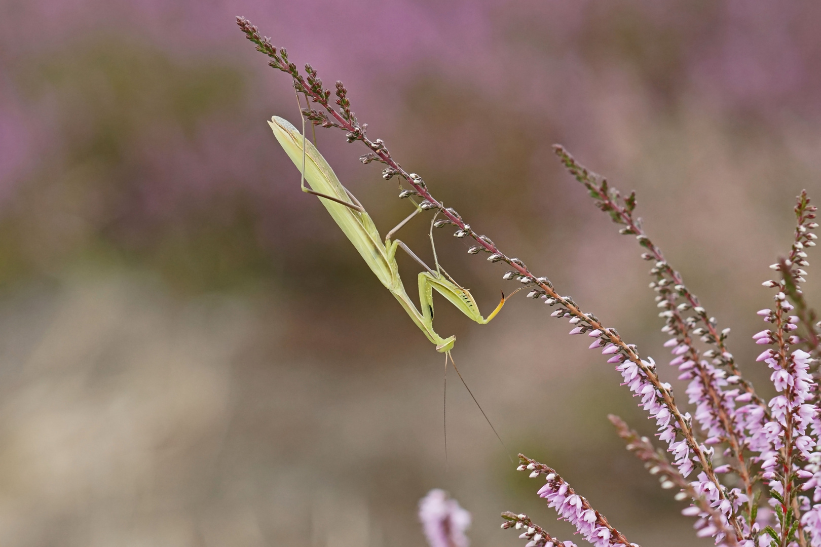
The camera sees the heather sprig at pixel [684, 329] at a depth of 12.7 cm.
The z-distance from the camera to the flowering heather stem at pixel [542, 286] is 13.4 cm.
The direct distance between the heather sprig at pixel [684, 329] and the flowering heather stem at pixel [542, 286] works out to 3.2 cm.
